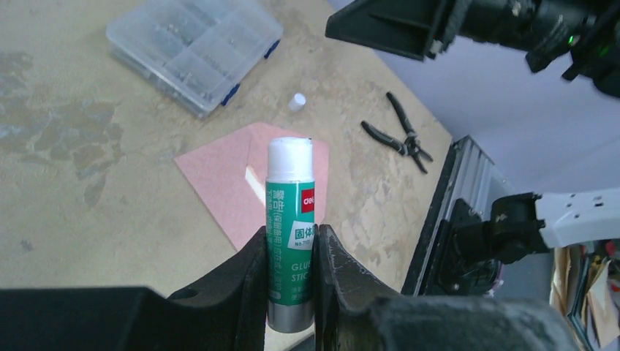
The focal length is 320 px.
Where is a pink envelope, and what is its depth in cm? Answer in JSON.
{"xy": [222, 167], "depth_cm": 38.0}
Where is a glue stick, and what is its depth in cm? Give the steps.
Position in the image: (289, 197)
Opposite edges: (289, 137), (289, 332)
Apparent size = 332 − 137 = 195 px
Real size ≈ 7.4 cm
Distance = focal length × real size ÷ apparent size = 320 × 7.4 ÷ 195 = 12.1 cm
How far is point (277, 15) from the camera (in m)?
0.54
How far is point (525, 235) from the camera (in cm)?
43.8
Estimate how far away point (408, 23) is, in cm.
22.7
